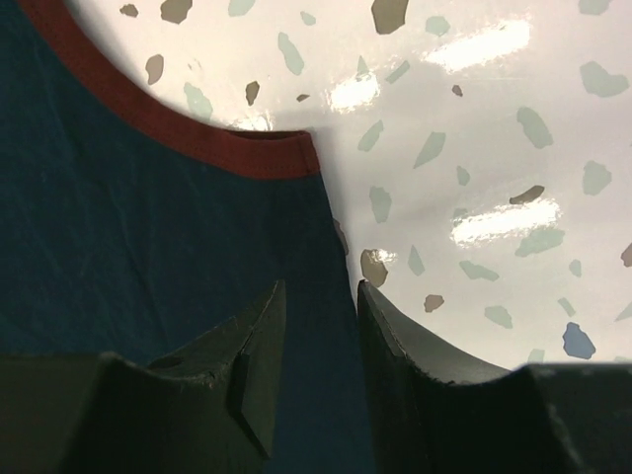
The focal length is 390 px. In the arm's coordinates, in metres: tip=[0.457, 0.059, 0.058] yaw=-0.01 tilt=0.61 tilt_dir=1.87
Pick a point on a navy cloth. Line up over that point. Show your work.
Navy cloth: at (134, 244)
Going straight down, the gripper lands at: (340, 252)
Offset right in the image ≈ -0.115 m
Offset up in the image ≈ -0.002 m
Image right, in the arm's axes = (cos(yaw), sin(yaw)) = (cos(-0.01), sin(-0.01)) = (1.000, -0.010)
Image up, in the arm's axes = (-sin(yaw), cos(yaw)) = (0.010, 1.000)
Move = offset right × image right + offset up × image up = -0.115 × (1.000, -0.010) + (-0.002) × (0.010, 1.000) = (-0.115, -0.001) m
Goal = tip + move = (0.457, 0.059) + (-0.115, -0.001) = (0.342, 0.058) m
Length of the move = √((-0.115)² + (-0.001)²) = 0.115 m
Lined up before moving (within 0.02 m)? 0.115 ≥ 0.02, so no
